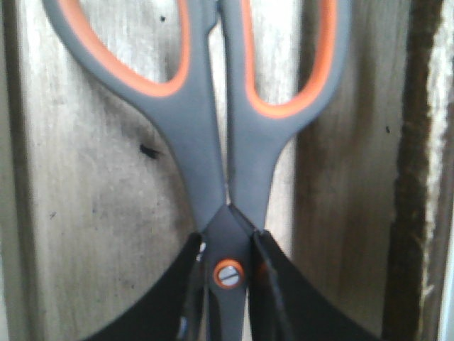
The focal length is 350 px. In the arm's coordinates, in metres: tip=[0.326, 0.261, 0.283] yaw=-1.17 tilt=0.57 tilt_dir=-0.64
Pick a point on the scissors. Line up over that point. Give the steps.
Scissors: at (229, 262)
Going straight down, the gripper lands at: (231, 257)
Error right in the image: about -0.004 m
Error up in the image: about 0.002 m
Image right, in the arm's axes = (cos(yaw), sin(yaw)) = (cos(-1.17), sin(-1.17)) = (0.390, -0.921)
Image up, in the arm's axes = (-sin(yaw), cos(yaw)) = (0.921, 0.390)
Move = error right * image right + error up * image up = -0.004 * (0.390, -0.921) + 0.002 * (0.921, 0.390) = (0.000, 0.004) m
New position = tip + move = (0.326, 0.261) + (0.000, 0.004) = (0.326, 0.265) m
Distance to move = sqrt(0.000^2 + 0.004^2) = 0.004 m
Lined up before moving (within 0.02 m)? 0.004 < 0.02, so yes
